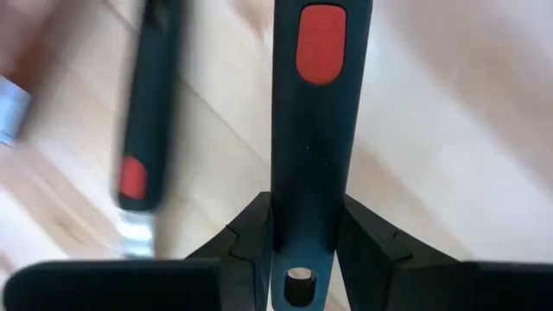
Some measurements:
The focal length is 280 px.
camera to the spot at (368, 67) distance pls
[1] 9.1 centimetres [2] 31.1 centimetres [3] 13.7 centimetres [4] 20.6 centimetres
3

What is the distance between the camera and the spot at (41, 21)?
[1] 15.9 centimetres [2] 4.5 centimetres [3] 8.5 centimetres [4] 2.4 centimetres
1

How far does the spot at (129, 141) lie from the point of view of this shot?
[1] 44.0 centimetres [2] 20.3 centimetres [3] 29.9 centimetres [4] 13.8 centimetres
4

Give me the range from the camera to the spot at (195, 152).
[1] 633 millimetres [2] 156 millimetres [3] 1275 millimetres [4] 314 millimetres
2

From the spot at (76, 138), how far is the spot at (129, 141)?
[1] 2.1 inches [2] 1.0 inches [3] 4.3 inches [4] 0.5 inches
1

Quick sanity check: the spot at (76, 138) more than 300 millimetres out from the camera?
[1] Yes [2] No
2

